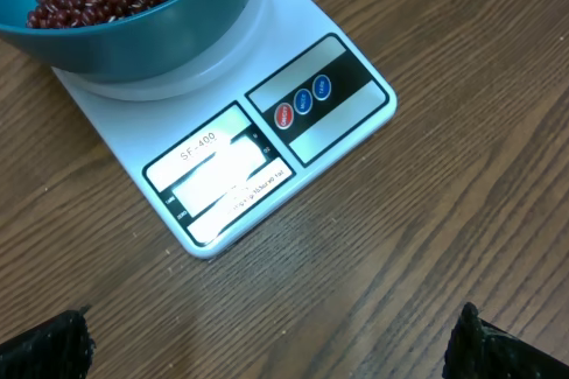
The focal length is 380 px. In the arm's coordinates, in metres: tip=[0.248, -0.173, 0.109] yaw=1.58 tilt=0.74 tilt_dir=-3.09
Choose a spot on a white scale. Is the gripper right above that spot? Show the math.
White scale: at (225, 132)
Spot straight below the gripper: (281, 320)
Error right in the image ≈ -0.032 m
Error up in the image ≈ 0.102 m
Image right, in the arm's axes = (cos(yaw), sin(yaw)) = (cos(1.58), sin(1.58)) = (-0.009, 1.000)
Image up, in the arm's axes = (-sin(yaw), cos(yaw)) = (-1.000, -0.009)
Move = error right * image right + error up * image up = -0.032 * (-0.009, 1.000) + 0.102 * (-1.000, -0.009) = (-0.102, -0.033) m
Goal = tip + move = (0.248, -0.173) + (-0.102, -0.033) = (0.146, -0.206) m
Length of the move = sqrt((-0.102)^2 + (-0.033)^2) = 0.107 m
Lined up (within 0.02 m)? 0.107 >= 0.02, so no
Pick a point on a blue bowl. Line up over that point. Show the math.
Blue bowl: at (132, 48)
Spot straight below the gripper: (281, 320)
Error right in the image ≈ -0.062 m
Error up in the image ≈ 0.110 m
Image right, in the arm's axes = (cos(yaw), sin(yaw)) = (cos(1.58), sin(1.58)) = (-0.009, 1.000)
Image up, in the arm's axes = (-sin(yaw), cos(yaw)) = (-1.000, -0.009)
Move = error right * image right + error up * image up = -0.062 * (-0.009, 1.000) + 0.110 * (-1.000, -0.009) = (-0.109, -0.063) m
Goal = tip + move = (0.248, -0.173) + (-0.109, -0.063) = (0.139, -0.236) m
Length of the move = sqrt((-0.109)^2 + (-0.063)^2) = 0.126 m
Lined up before the move (within 0.02 m)? 0.126 >= 0.02, so no
